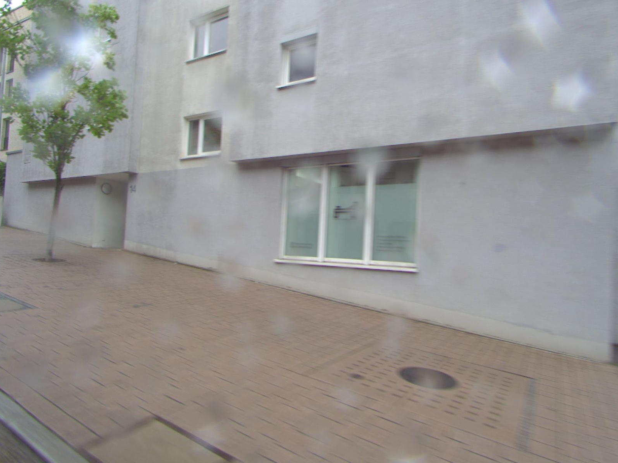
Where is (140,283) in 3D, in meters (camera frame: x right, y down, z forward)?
(-3.32, 0.99, 7.72)

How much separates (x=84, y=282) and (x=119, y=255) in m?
4.07

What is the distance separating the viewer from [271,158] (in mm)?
9082

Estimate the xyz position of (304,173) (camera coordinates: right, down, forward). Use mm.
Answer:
(-110, -1600, 11001)

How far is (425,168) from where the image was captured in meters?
7.22

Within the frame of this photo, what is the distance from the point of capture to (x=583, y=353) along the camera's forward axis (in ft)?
18.4

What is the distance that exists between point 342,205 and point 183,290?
3.66 m

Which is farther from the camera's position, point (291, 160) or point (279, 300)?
point (291, 160)

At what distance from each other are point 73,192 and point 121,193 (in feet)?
5.80

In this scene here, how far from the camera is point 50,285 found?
6.84 m

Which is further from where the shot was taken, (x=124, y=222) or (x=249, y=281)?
(x=124, y=222)

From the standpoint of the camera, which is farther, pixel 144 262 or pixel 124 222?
pixel 124 222

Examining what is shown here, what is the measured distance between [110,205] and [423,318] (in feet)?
38.8

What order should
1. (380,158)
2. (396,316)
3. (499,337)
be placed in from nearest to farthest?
(499,337), (396,316), (380,158)

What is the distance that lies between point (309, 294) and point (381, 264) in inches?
68.1

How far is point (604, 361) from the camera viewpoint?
5.44 m

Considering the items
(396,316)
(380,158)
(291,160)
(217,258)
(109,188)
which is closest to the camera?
(396,316)

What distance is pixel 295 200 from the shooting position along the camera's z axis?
9090 mm

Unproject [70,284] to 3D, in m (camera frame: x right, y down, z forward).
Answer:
(-4.20, 0.91, 6.97)

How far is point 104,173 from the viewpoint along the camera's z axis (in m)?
12.8

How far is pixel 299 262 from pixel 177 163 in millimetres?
5140

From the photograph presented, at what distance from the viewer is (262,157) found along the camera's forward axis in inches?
359

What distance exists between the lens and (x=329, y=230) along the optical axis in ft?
27.9
